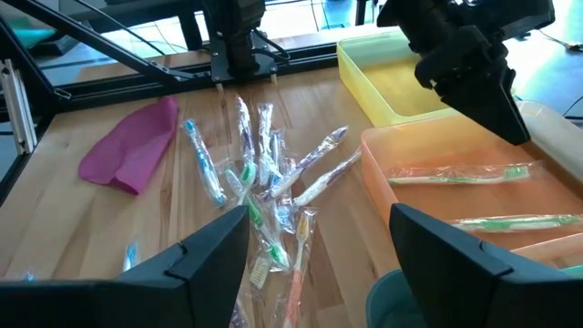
the toothbrush at (211, 182) ahead of fingertips along the gripper's pointing direction:
0.260 m
the orange bin at (442, 141) forward separation from fingertips along the tool axis:
0.296 m
the toothbrush at (211, 182) L-R distance from jaws:
left: 0.125 m
